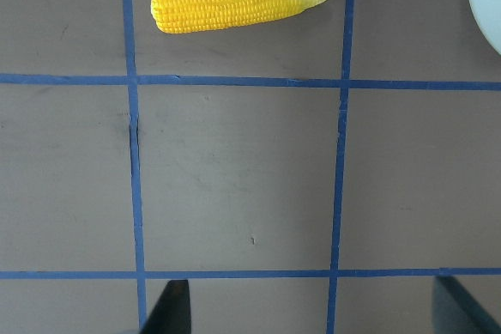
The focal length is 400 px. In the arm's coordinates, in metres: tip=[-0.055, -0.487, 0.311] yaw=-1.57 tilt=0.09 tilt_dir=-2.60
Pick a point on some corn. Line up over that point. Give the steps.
Corn: at (218, 3)
Where the gripper would land: (274, 144)
Gap right in the picture ≈ -0.055 m
Gap up in the picture ≈ 0.151 m
Picture right, in the arm's axes = (cos(yaw), sin(yaw)) = (cos(-1.57), sin(-1.57)) = (0.001, -1.000)
Picture up, in the arm's axes = (-sin(yaw), cos(yaw)) = (1.000, 0.001)
Move = gap right × picture right + gap up × picture up = -0.055 × (0.001, -1.000) + 0.151 × (1.000, 0.001) = (0.151, 0.055) m
Target = tip + move = (-0.055, -0.487) + (0.151, 0.055) = (0.096, -0.432) m
Distance to move = √(0.151² + 0.055²) = 0.161 m
Already lined up (within 0.02 m)? 0.161 ≥ 0.02, so no
